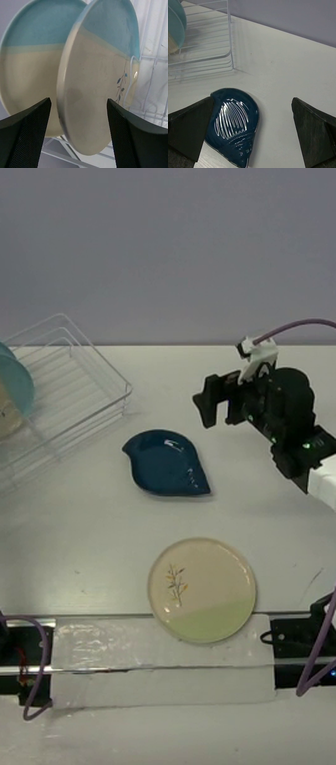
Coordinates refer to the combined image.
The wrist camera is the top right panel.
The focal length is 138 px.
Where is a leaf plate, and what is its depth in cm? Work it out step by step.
Pixel: (234, 122)
Edge pixels: (227, 160), (237, 89)
Apparent span = sqrt((237 - 227)^2 + (160 - 89)^2) = 72 px
Physical span ≈ 18.0 cm
Depth = focal length * physical span / apparent span = 138 * 18.0 / 72 = 34.5 cm
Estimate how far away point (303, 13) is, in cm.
42.8
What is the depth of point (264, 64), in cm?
46.1
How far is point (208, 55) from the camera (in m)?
0.504
